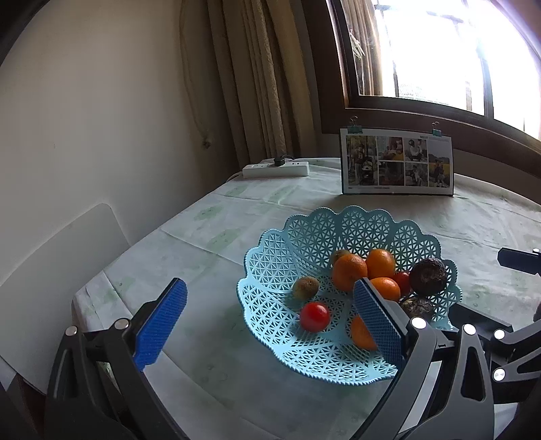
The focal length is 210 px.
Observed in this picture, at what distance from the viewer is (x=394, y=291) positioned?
6.37 inches

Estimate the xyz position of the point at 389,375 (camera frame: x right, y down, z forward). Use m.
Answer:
(0.085, 0.107, 0.097)

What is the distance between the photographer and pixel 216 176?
0.908m

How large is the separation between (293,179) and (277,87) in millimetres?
456

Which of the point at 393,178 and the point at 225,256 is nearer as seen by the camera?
the point at 225,256

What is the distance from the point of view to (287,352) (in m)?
0.135

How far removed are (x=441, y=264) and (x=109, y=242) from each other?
80.6cm

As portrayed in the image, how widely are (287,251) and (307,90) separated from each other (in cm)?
76.5

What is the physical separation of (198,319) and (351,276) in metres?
0.175

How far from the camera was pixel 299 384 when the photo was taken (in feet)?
0.448

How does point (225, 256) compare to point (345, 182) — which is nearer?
point (225, 256)

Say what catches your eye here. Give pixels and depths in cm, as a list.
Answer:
- dark wrinkled fruit (417, 306): 13.6 cm

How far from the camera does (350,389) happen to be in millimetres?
122

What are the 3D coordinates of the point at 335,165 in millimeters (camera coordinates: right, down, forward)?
(196, -166, 568)

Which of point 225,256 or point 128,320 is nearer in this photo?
point 128,320

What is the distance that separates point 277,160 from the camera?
0.568 meters

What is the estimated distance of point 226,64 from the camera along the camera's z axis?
702 mm

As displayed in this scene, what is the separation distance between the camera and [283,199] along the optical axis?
44.1cm
